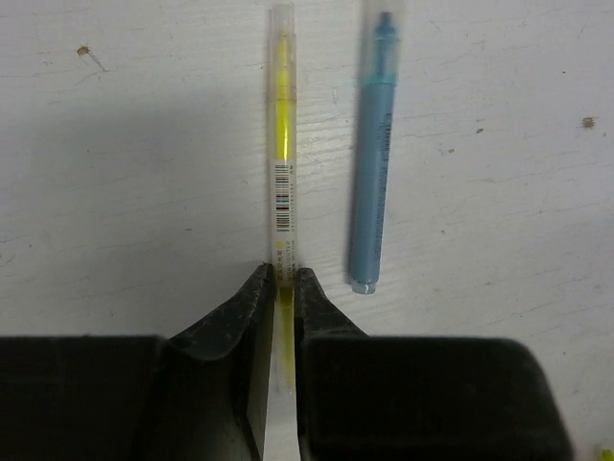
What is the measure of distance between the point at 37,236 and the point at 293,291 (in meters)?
0.09

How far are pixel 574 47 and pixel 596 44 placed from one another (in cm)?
1.1

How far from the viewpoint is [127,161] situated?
13.2 cm

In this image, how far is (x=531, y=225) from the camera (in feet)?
0.56

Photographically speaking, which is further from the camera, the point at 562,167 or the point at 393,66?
the point at 562,167

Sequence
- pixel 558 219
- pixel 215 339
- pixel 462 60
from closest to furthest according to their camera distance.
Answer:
pixel 215 339 < pixel 462 60 < pixel 558 219

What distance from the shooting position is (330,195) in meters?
0.15

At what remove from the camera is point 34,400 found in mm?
31

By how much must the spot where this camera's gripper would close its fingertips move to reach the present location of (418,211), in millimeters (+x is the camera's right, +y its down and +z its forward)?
(55, -26, 8)

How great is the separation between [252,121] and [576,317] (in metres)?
0.18

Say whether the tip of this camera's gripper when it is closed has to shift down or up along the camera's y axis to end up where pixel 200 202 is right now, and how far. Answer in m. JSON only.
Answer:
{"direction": "up", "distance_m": 0.029}

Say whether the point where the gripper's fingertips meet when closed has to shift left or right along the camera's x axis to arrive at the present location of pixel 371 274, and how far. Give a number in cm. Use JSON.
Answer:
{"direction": "right", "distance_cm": 3.4}

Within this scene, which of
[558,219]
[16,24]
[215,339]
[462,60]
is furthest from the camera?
[558,219]

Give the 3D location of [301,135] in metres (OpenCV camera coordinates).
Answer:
(0.001, -0.037, 0.142)

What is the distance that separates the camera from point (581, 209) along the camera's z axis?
17.3 centimetres

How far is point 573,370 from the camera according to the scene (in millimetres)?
190

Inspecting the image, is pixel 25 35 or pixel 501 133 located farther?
pixel 501 133

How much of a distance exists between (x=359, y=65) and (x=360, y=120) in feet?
0.07

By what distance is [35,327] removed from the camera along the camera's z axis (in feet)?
0.45

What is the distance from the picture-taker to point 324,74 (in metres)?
0.14

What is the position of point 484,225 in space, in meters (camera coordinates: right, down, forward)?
(0.081, -0.004, 0.164)

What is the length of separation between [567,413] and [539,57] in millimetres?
177

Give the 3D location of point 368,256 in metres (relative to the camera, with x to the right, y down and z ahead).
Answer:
(0.027, 0.009, 0.149)

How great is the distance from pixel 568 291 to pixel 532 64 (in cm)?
10.6

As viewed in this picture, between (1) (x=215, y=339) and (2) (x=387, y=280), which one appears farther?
(2) (x=387, y=280)

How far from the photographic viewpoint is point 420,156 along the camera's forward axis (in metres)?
0.15

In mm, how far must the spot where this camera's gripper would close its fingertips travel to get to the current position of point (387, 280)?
44
